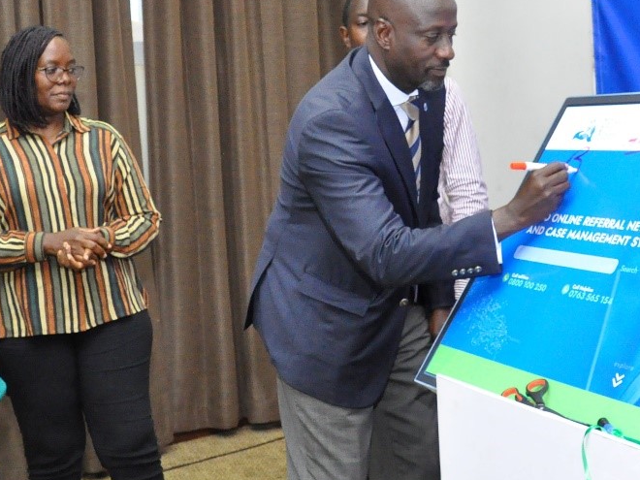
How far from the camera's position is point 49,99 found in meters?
2.82

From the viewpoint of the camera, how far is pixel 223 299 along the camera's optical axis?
4.34 m

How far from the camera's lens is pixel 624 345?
1670 millimetres

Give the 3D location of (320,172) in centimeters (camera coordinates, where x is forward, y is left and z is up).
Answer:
(204, 0, 13)

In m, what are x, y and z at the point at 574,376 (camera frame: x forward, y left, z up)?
(1.73, -0.40, -0.22)

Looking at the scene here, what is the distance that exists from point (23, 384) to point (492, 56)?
2419mm

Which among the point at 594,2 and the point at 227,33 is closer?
the point at 594,2

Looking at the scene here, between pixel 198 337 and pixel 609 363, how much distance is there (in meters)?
2.87

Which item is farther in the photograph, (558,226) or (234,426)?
(234,426)

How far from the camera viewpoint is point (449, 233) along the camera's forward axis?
194cm

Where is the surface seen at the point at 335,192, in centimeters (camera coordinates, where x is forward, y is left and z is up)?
(202, -3, 9)

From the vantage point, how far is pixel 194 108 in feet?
14.2

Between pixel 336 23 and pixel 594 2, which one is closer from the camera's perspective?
pixel 594 2

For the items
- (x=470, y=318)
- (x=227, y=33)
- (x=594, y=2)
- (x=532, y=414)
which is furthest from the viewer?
(x=227, y=33)

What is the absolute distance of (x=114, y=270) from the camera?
2.85 metres

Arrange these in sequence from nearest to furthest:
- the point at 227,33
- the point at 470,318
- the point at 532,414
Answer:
the point at 532,414 < the point at 470,318 < the point at 227,33

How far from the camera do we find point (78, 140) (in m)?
2.88

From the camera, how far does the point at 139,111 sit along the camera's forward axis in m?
4.29

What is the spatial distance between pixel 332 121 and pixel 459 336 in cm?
47

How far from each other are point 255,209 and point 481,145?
985 millimetres

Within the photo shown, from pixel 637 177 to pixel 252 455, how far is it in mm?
2702

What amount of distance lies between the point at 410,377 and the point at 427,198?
1.25 feet

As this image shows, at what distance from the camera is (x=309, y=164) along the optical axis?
81.2 inches
